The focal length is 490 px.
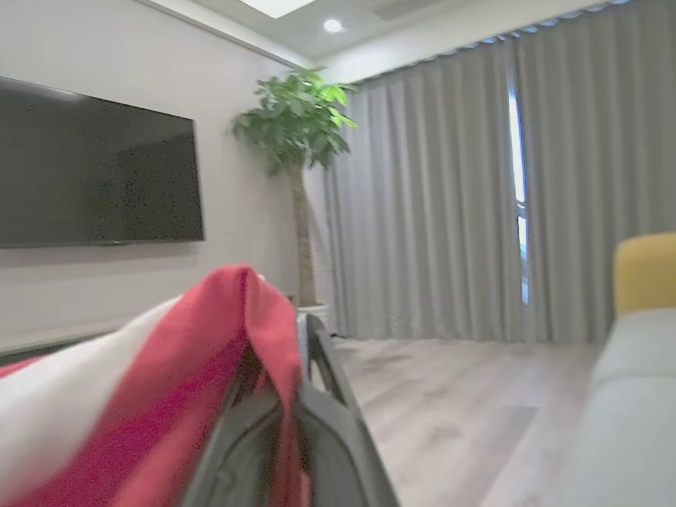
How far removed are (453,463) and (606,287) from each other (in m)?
2.045

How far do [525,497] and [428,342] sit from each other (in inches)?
90.10

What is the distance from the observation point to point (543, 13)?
10.644 ft

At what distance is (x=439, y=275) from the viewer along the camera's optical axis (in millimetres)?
3683

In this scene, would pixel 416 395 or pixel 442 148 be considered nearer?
pixel 416 395

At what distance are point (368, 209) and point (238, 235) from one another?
118.0cm

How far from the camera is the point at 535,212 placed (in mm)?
3356

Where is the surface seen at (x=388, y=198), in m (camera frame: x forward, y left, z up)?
(3.869, -0.372, 0.409)

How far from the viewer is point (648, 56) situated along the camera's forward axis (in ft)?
9.984

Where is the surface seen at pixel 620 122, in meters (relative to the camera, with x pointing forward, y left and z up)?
(3.119, -1.644, 0.759)

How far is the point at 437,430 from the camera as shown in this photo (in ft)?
6.191

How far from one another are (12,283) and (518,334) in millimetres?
2994

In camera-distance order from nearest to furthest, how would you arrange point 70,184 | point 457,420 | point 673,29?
point 457,420, point 70,184, point 673,29

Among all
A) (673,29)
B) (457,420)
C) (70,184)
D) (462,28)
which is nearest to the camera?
(457,420)

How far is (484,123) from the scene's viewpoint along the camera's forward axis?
3514 millimetres

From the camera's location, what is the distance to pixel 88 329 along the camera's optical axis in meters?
2.096

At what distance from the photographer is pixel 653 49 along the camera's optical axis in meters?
3.028

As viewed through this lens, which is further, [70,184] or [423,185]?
[423,185]

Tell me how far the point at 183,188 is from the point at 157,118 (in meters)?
0.393

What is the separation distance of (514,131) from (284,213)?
63.87 inches

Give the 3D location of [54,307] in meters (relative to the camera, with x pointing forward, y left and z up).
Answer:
(2.112, 1.291, -0.241)

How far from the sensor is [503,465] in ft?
5.101

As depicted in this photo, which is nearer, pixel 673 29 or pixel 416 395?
pixel 416 395
